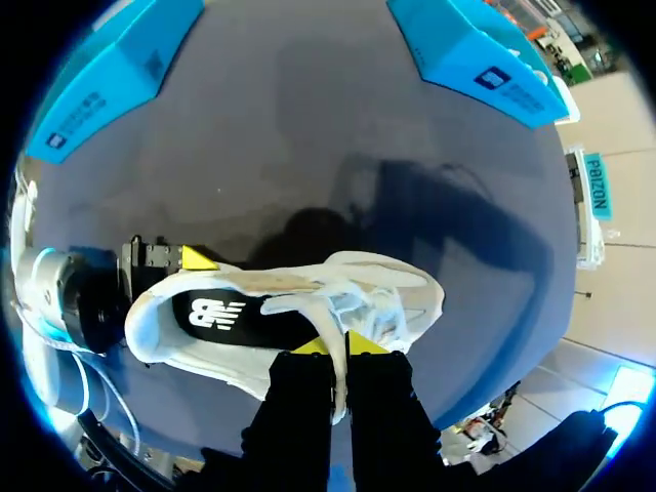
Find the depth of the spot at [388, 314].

about 0.139 m

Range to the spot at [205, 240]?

about 0.199 m

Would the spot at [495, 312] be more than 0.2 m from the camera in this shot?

yes

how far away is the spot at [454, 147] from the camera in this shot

about 0.257 m

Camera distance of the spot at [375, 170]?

about 0.234 m

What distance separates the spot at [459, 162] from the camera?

about 0.259 m

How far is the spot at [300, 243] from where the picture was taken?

about 0.221 m

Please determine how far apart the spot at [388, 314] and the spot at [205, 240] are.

about 0.196 m

